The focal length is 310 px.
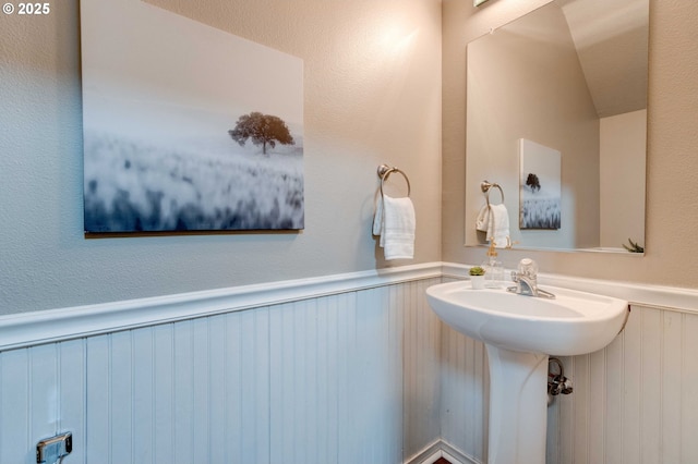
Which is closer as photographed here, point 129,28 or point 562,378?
point 129,28

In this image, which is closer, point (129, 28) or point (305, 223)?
point (129, 28)

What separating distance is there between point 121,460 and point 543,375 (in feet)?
4.29

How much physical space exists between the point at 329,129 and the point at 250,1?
46cm

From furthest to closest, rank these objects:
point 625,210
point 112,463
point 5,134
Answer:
1. point 625,210
2. point 112,463
3. point 5,134

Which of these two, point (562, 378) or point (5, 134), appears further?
point (562, 378)

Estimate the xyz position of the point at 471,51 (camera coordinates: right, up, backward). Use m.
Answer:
(0.58, 0.86, -1.48)

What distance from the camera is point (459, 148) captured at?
1.54 metres

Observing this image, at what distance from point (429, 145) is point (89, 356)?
59.0 inches

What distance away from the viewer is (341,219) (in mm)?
1231

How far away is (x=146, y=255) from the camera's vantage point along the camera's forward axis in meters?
0.84

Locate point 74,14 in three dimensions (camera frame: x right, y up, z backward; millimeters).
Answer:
(-655, 520, -744)

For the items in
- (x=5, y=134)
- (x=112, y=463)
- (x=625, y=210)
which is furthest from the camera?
(x=625, y=210)

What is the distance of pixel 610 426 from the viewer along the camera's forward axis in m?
1.09

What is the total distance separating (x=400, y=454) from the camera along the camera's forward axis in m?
1.44

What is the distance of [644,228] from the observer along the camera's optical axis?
1.00 meters

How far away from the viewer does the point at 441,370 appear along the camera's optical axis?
1613 mm

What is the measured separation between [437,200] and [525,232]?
0.43 metres

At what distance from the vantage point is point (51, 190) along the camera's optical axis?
0.73 meters

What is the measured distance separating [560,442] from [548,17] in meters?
1.69

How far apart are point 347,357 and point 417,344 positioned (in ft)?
1.40

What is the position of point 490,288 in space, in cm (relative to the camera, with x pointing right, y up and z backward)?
(58, -23, -127)

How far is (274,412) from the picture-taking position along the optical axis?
41.9 inches
